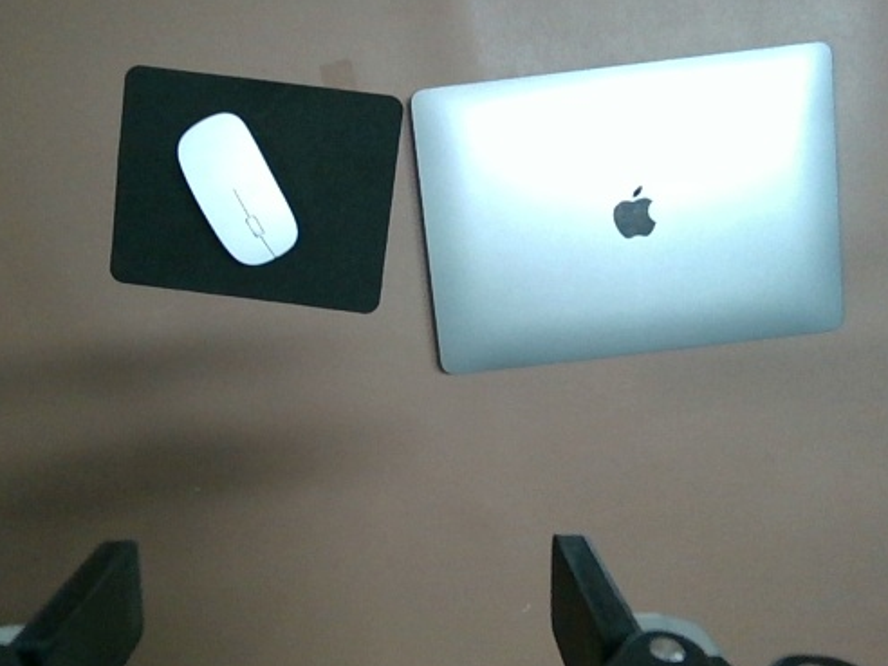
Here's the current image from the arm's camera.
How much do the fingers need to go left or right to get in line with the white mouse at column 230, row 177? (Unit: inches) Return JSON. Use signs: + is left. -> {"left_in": 4.2}
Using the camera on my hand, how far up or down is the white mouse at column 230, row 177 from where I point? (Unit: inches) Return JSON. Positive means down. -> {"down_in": -4.4}
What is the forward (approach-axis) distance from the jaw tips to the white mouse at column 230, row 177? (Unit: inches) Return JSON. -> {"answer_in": 13.5}
